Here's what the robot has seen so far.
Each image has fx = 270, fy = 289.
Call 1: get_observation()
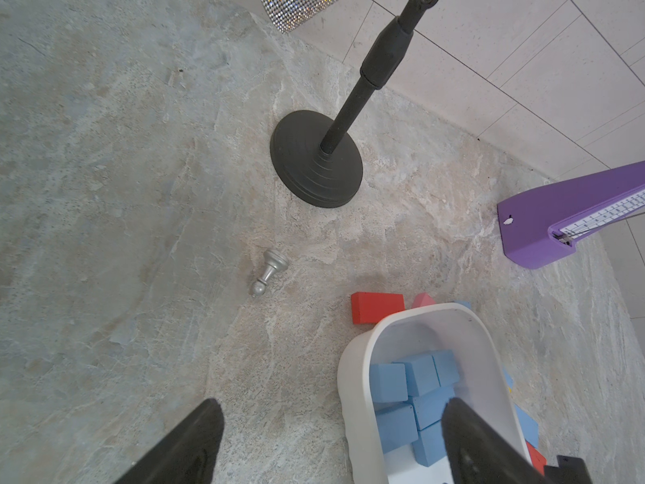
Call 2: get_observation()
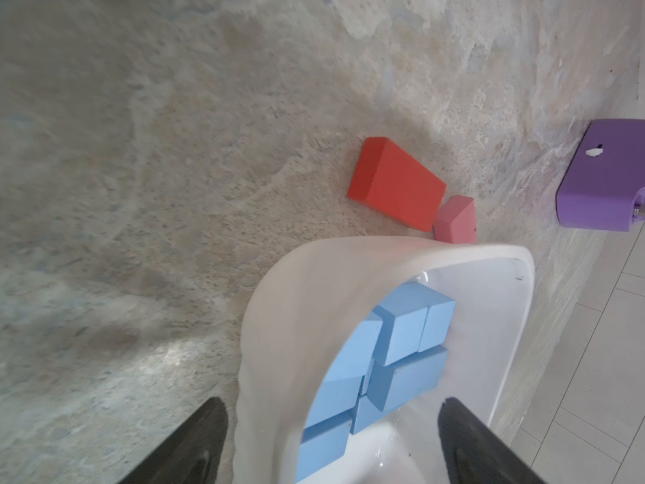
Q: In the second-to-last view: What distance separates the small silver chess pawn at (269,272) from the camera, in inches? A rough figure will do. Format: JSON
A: {"value_in": 9}
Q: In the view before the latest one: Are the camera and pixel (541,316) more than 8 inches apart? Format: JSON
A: {"value": true}
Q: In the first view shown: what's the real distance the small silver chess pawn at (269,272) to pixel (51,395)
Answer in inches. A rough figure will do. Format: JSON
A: {"value_in": 6}
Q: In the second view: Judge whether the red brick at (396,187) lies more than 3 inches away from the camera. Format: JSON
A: {"value": true}
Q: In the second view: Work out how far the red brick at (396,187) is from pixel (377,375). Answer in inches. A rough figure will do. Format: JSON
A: {"value_in": 4}
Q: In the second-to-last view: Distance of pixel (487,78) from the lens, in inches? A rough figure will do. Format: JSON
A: {"value_in": 17}
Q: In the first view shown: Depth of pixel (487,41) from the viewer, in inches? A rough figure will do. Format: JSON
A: {"value_in": 16}
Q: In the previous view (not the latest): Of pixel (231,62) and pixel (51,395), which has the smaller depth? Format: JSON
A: {"value": "pixel (51,395)"}
